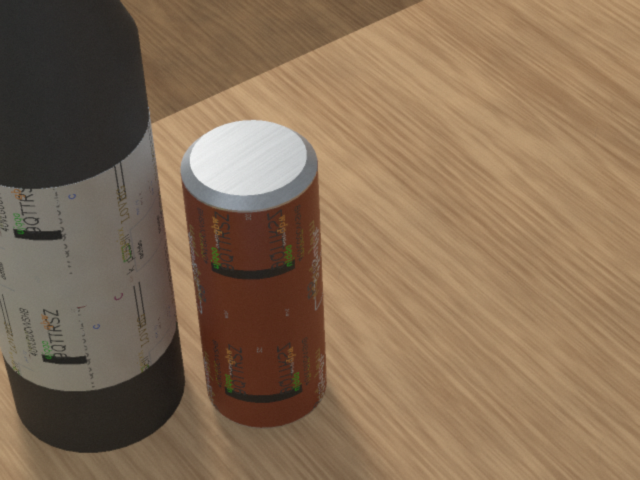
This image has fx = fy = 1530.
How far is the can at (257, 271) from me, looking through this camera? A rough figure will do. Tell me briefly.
Looks like 592 millimeters.

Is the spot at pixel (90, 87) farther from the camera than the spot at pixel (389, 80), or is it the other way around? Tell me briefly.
The spot at pixel (389, 80), it's more distant.

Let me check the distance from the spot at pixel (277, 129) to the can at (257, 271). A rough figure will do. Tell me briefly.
They're about 56 millimeters apart.

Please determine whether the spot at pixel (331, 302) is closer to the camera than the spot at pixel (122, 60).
no

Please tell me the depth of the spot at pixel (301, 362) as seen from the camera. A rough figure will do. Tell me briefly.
Close to 636 millimeters.

